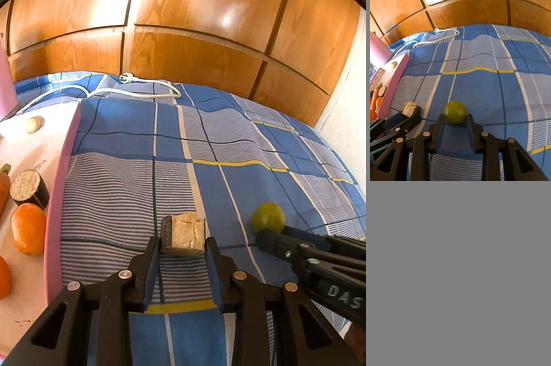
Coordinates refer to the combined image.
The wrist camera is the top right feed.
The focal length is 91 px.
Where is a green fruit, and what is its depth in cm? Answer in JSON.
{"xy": [455, 112], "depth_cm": 11.5}
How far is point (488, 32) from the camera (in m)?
0.25
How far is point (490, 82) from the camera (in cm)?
15.5
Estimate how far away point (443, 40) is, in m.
0.28
